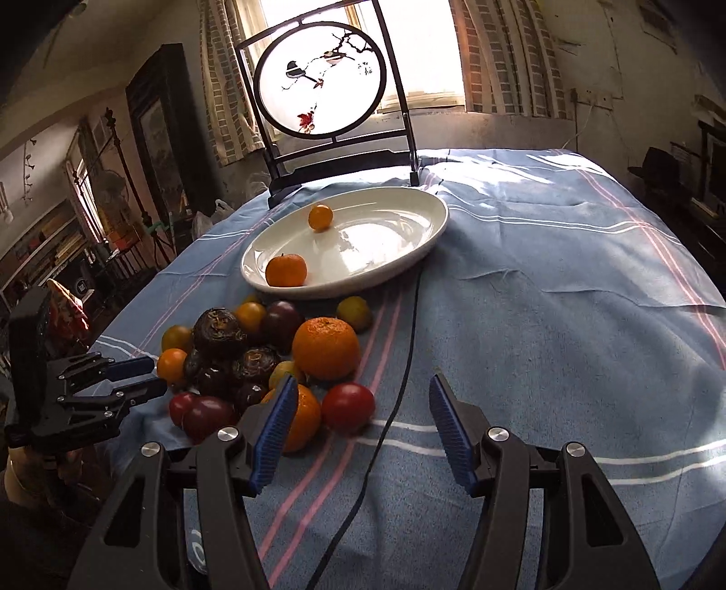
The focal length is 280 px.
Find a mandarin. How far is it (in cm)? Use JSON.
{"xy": [286, 269], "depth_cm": 26.7}
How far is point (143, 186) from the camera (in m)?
1.46
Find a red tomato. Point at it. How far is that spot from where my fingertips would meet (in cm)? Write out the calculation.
Where the fingertips would meet: pixel (367, 386), depth ≈ 12.9 cm
Red tomato: pixel (347, 405), depth ≈ 15.0 cm
Ahead = object depth − fingertip depth = 15.0 − 12.9 = 2.1 cm
Right of the fingertips ≈ -1.1 cm
Down from the fingertips ≈ 1.8 cm
Distance = √(ahead² + right² + down²) = √(2.1² + (-1.1)² + 1.8²) = 3.0 cm
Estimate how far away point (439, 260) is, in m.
0.27
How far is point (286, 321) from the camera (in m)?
0.21
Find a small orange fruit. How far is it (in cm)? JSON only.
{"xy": [320, 217], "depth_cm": 38.1}
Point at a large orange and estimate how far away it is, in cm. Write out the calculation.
Position in the image: (326, 347)
Opposite edges: (291, 349), (360, 349)
Apparent size = 360 − 291 = 69 px
Actual size ≈ 4.7 cm
Depth = focal length × actual size / apparent size = 280 × 4.7 / 69 = 19.1 cm
